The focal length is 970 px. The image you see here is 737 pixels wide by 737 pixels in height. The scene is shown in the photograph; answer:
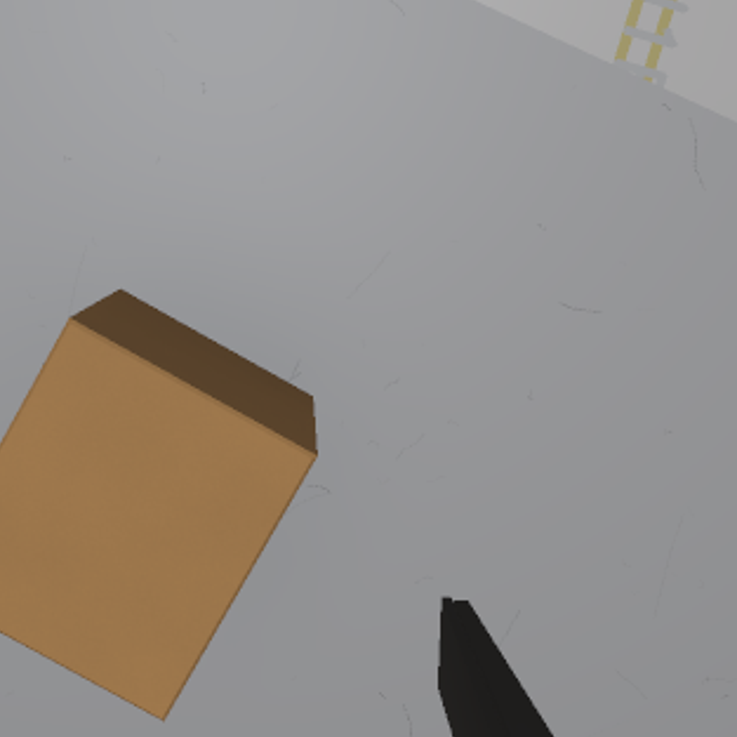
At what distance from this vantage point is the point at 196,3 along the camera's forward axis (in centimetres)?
22.8

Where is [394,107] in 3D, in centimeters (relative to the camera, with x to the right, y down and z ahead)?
(0.6, -6.4, 23.6)

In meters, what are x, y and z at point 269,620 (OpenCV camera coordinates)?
(-0.026, 0.065, 0.258)

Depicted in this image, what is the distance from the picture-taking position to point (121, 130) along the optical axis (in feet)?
0.763

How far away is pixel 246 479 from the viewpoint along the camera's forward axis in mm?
193

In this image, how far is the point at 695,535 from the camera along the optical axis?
26.2 cm

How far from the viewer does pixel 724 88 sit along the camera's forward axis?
9.53 inches

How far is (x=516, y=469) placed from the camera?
256mm

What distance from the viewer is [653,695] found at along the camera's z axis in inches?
10.60

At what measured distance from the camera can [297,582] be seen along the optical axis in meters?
0.257

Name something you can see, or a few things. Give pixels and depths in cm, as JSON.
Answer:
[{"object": "box", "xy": [128, 500], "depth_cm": 19.2}]
